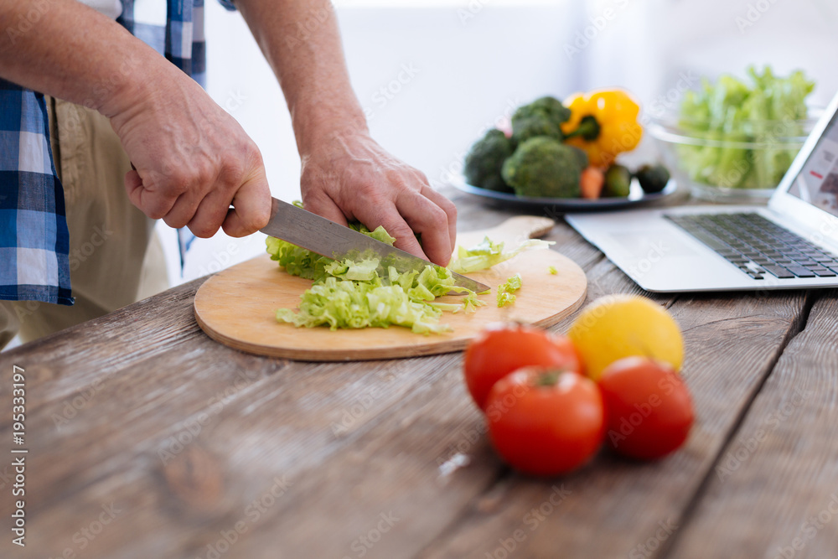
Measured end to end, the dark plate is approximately 26.3 cm.
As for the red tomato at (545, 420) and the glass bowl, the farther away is the glass bowl.
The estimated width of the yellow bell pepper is 9.3 cm.
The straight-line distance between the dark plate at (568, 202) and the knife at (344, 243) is 35.6 cm.
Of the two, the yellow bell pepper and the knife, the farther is the yellow bell pepper.
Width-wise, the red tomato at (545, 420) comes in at 7.1 cm.
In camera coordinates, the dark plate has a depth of 105.9 cm.
